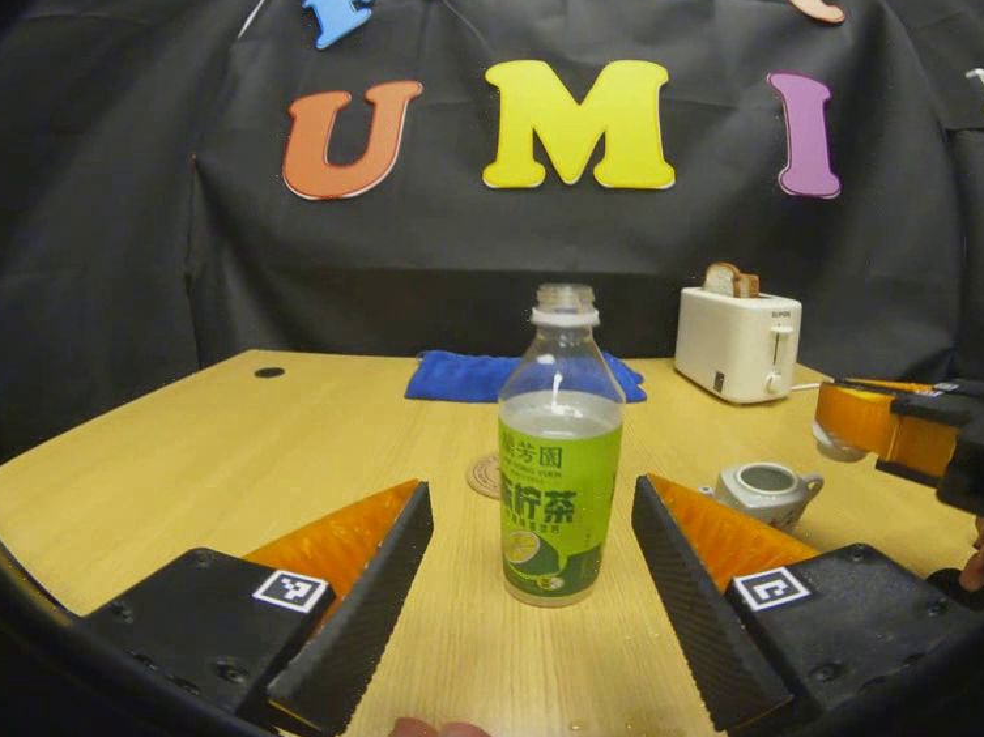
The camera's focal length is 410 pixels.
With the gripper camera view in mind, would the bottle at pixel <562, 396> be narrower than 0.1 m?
yes
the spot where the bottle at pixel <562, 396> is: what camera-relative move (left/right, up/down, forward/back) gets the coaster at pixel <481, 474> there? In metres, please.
0.054 m to the right; 0.119 m up; 0.171 m back
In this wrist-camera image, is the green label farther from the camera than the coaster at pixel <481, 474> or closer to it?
closer
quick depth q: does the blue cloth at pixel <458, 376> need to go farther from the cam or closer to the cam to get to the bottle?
closer
